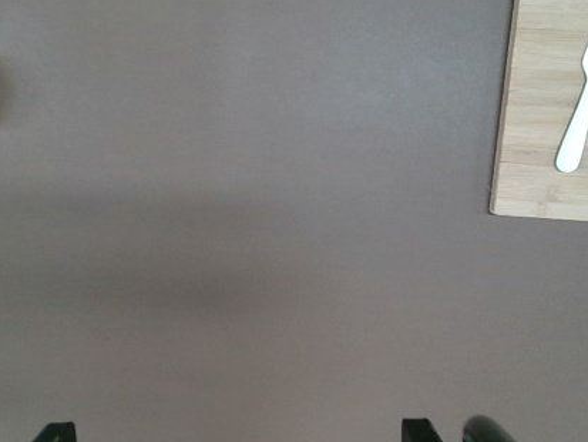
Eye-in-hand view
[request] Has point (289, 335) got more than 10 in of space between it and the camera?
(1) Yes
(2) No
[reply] 1
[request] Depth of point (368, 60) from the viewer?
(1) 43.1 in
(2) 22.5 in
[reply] 2
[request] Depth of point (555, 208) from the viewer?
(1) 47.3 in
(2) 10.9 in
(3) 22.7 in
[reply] 3
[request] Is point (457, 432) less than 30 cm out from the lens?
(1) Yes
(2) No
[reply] 2
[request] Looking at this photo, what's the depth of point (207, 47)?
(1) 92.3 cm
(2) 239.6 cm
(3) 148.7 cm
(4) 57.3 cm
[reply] 4
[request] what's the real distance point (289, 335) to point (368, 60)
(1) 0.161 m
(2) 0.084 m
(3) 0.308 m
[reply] 3
